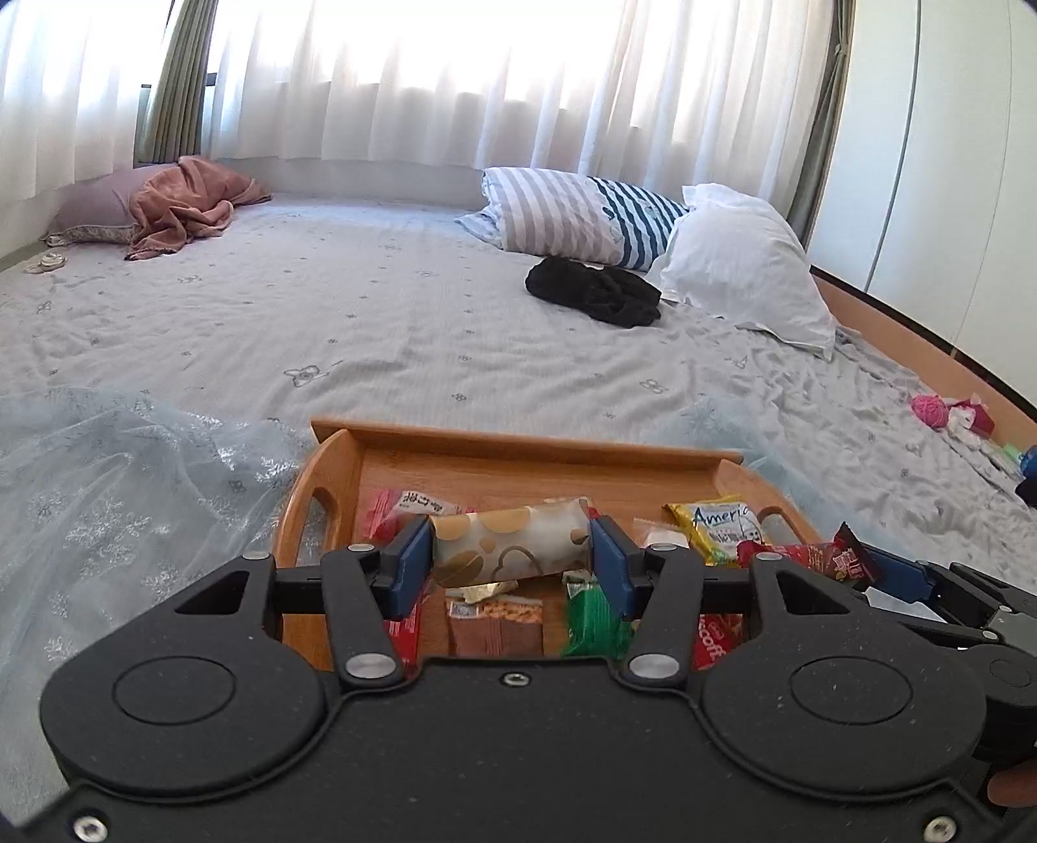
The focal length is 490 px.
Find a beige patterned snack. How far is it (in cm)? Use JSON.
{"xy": [498, 545], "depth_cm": 14.3}
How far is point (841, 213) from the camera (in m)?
1.326
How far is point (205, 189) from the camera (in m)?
0.977
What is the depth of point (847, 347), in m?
1.026
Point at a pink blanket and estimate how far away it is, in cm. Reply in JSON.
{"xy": [167, 200], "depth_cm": 79.5}
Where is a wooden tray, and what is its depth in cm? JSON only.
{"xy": [358, 460], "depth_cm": 33.5}
